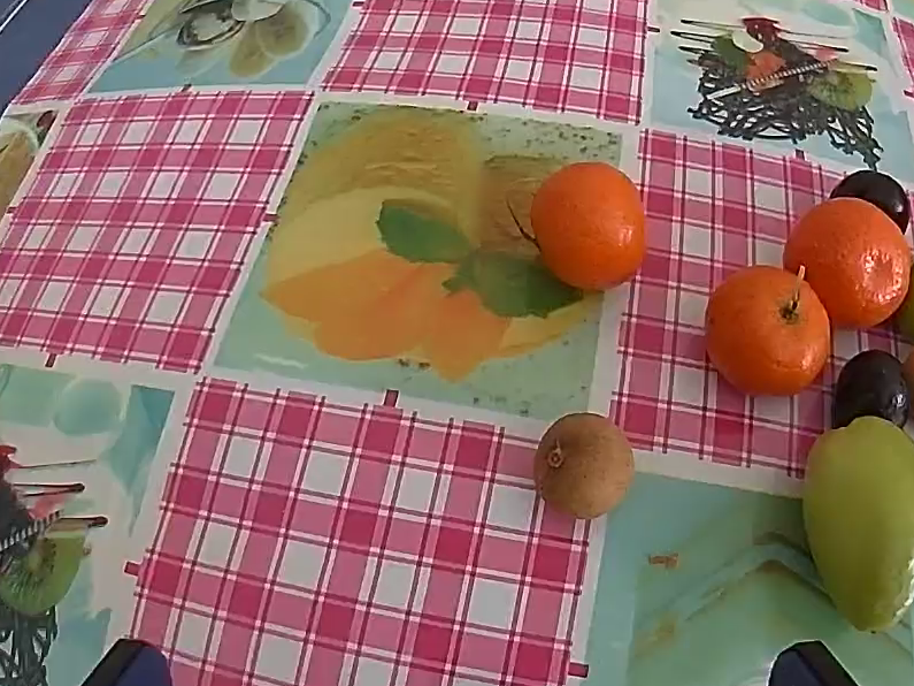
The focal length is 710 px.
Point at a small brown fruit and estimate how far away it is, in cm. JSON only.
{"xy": [581, 466], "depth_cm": 17.0}
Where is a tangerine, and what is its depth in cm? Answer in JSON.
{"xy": [855, 253], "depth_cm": 17.5}
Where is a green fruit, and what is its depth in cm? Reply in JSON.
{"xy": [868, 492], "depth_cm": 15.2}
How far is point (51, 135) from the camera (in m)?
0.255
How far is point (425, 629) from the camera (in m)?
0.179
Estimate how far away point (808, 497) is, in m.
0.163
